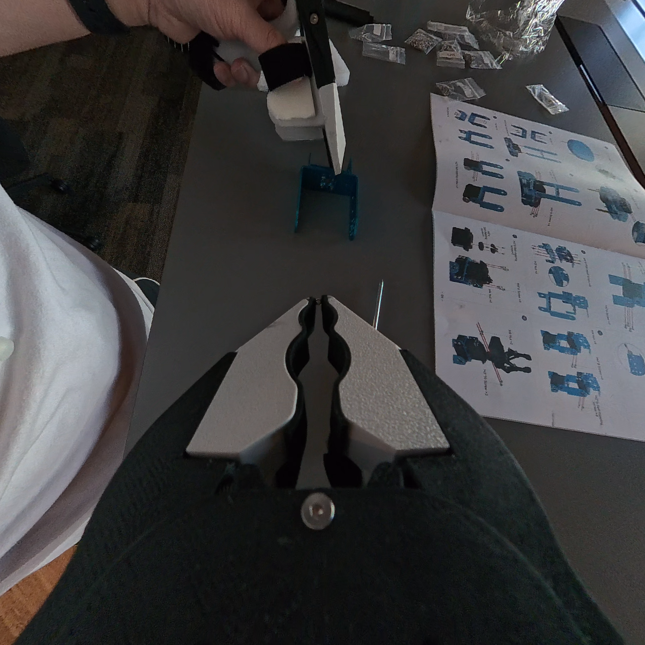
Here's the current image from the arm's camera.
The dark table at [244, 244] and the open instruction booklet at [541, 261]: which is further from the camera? open instruction booklet
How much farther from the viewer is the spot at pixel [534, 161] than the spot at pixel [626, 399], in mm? 88
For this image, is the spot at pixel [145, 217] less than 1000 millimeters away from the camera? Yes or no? No.
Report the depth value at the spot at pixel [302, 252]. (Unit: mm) 252
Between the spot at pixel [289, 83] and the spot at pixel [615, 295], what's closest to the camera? spot at pixel [289, 83]
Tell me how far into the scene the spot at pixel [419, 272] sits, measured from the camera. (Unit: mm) 266
